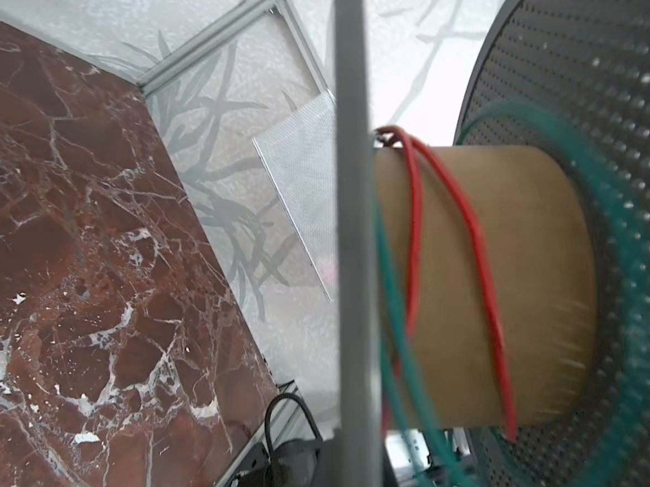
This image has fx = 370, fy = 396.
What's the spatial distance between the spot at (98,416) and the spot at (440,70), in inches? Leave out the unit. 31.2
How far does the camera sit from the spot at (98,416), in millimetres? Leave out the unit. 447
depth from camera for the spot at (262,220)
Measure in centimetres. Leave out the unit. 87.8
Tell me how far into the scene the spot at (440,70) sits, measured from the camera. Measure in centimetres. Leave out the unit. 76.1
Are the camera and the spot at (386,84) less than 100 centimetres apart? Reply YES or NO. YES
